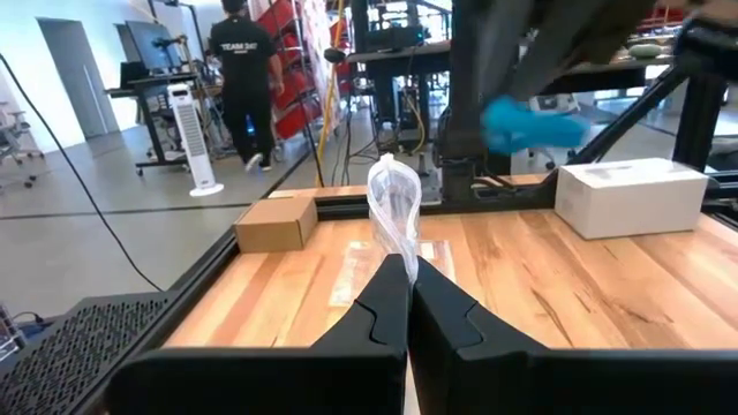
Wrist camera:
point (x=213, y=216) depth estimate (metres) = 2.8
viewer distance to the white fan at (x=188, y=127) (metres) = 3.1
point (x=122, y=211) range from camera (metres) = 3.1
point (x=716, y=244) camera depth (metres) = 0.5
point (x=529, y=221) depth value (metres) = 0.6
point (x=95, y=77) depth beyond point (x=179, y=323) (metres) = 4.3
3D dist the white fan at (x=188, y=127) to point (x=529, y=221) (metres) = 3.2
